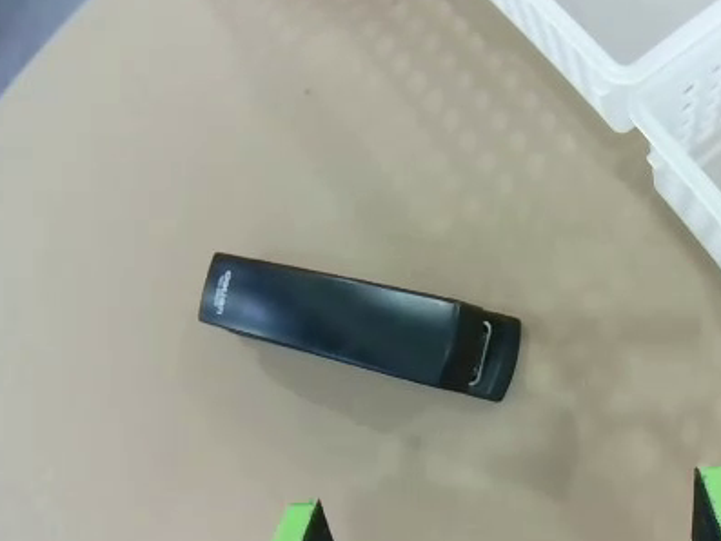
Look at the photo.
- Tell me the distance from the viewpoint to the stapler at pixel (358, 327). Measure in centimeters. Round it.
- ~21 centimeters.
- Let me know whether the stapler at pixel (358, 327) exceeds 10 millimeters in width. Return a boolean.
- True
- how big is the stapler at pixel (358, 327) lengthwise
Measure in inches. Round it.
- ~5 inches.
